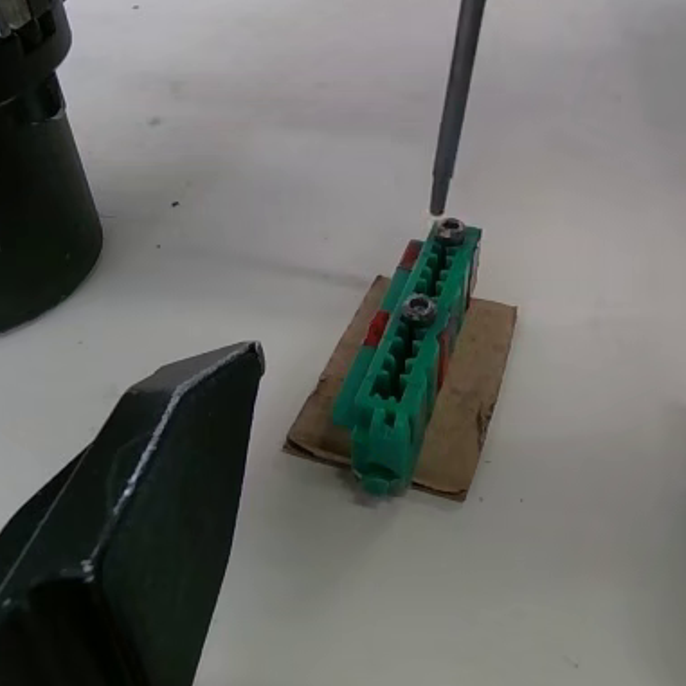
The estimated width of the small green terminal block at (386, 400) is 13 mm.
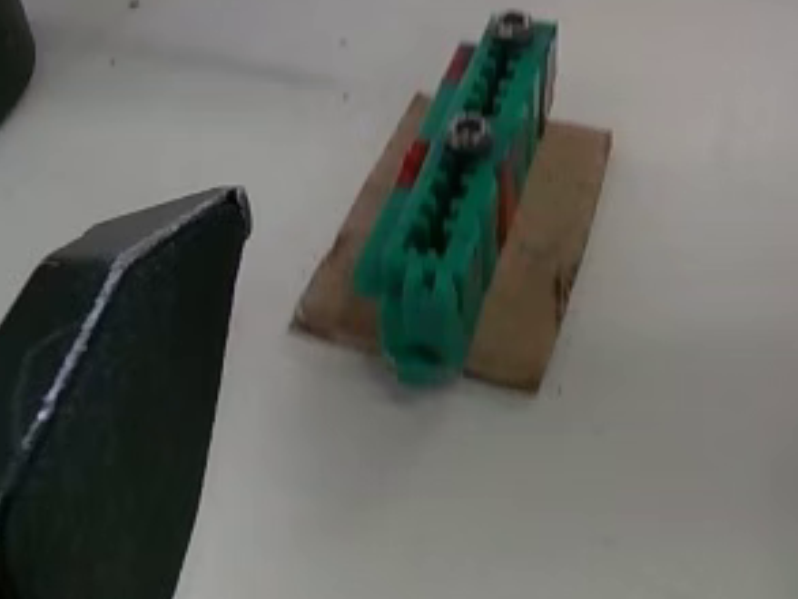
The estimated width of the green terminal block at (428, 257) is 14 mm.
